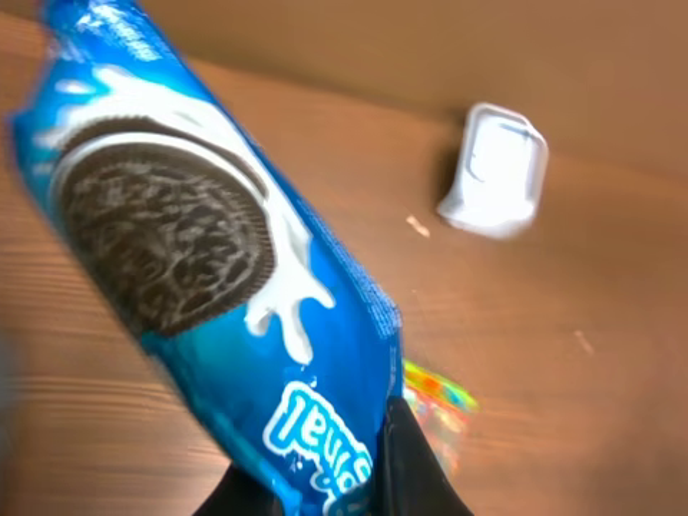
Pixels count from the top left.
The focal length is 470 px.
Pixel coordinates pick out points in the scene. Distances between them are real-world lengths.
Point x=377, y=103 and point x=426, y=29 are 123 millimetres apart.
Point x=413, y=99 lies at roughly 628 millimetres from the camera.
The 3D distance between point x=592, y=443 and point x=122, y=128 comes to 640 millimetres.
